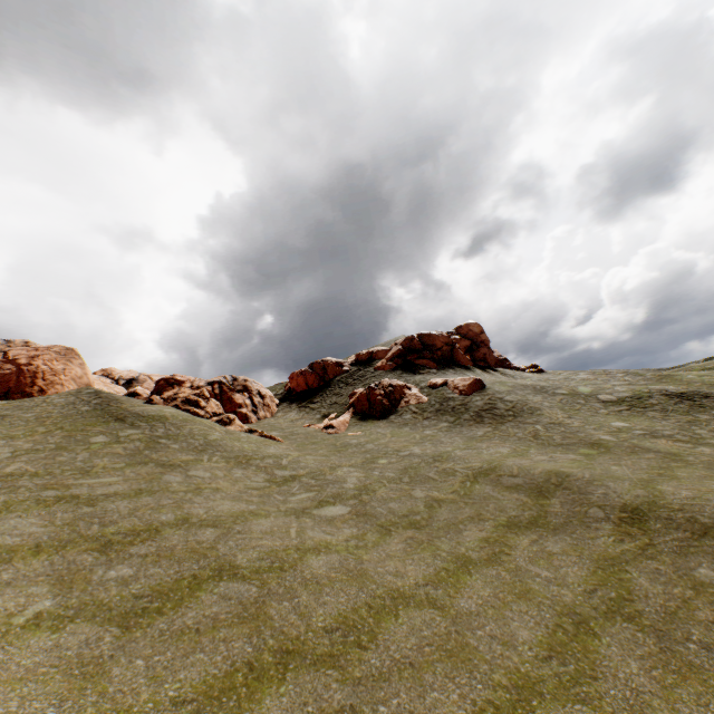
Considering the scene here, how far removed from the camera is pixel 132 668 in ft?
21.4

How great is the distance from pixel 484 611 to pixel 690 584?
5.55 m

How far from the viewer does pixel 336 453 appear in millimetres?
22984

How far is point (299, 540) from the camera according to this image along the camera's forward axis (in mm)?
11672

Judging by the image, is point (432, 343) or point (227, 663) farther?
point (432, 343)

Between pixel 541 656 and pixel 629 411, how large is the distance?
81.2 ft

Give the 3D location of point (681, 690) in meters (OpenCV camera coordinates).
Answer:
(6.11, 6.27, 6.73)

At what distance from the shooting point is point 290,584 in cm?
933

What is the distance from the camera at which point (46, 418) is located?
2189 cm

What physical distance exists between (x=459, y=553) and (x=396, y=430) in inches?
638

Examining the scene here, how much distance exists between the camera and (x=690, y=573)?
9.66m

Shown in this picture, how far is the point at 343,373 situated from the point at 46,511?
1342 inches

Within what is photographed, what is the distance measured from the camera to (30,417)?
22.1 m

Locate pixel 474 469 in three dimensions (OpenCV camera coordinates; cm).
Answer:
(598, 569, 1812)

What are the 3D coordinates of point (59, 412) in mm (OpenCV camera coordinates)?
(-19337, 3592, 23219)

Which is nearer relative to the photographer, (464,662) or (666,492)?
(464,662)

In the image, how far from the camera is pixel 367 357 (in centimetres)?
4494

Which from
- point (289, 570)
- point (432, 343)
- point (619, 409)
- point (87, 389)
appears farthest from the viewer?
point (432, 343)

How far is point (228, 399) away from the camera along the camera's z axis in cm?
3566

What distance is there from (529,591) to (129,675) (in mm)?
9231

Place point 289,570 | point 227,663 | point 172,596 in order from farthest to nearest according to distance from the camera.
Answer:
1. point 289,570
2. point 172,596
3. point 227,663

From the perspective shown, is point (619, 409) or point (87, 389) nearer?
point (619, 409)

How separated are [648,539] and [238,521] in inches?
527
